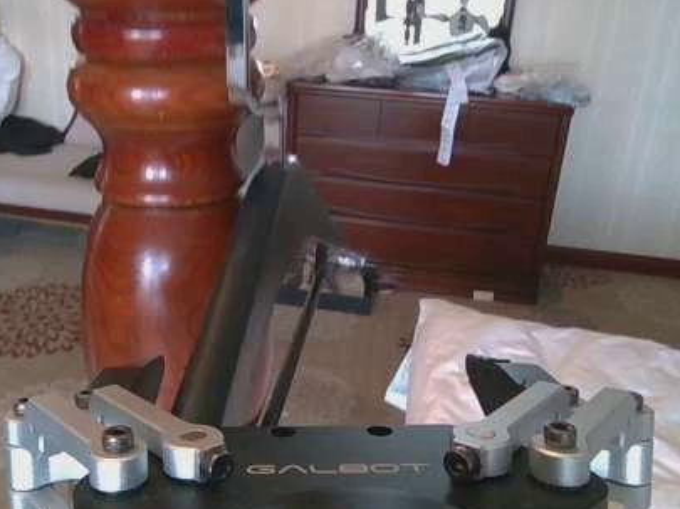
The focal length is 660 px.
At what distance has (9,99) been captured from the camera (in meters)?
3.273

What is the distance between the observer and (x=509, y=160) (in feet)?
9.229

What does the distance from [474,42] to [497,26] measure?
0.886ft

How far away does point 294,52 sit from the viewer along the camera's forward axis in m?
3.181

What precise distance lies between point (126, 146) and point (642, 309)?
125.45 inches

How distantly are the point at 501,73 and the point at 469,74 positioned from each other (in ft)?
0.823

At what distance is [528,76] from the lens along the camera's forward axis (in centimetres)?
276.3

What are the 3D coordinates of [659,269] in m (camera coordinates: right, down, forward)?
(1.572, 0.070, 3.425)

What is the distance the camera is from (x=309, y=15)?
3.107 meters

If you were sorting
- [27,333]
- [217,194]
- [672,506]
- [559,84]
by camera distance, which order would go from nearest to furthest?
[217,194] → [672,506] → [27,333] → [559,84]

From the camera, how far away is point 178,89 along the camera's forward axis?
0.740 ft

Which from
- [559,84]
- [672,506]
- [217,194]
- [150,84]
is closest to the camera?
[150,84]

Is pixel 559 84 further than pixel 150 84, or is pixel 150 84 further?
pixel 559 84

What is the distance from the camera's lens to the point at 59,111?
344.7 cm

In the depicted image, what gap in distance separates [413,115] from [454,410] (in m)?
1.794

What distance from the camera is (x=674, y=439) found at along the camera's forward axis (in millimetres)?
1197

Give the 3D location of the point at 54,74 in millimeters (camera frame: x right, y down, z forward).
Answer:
(-1524, -959, 3364)

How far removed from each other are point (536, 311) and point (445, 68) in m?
1.125

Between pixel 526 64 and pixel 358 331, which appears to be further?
pixel 526 64

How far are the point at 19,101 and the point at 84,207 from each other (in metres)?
1.094

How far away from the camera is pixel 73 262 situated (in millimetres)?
2973

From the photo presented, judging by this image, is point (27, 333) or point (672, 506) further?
point (27, 333)

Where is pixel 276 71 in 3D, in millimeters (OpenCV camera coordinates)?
(-267, -763, 2709)
